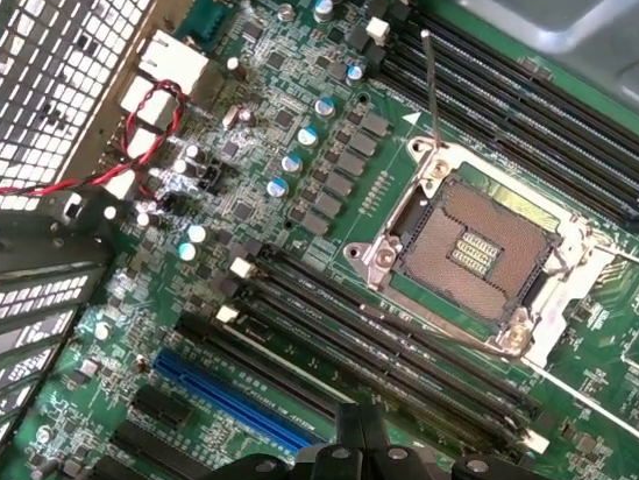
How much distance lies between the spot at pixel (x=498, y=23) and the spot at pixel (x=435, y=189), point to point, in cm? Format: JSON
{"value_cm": 7.9}
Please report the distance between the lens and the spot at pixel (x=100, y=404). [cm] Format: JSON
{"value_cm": 21.8}
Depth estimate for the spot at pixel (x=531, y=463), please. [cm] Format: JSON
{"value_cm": 21.0}
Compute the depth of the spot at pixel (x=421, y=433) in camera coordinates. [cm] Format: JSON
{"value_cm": 20.7}
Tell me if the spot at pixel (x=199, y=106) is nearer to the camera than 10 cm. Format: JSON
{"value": false}
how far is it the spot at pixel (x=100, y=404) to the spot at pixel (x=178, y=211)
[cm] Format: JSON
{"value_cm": 10.1}
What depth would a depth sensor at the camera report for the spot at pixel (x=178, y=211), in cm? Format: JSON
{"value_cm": 21.3}
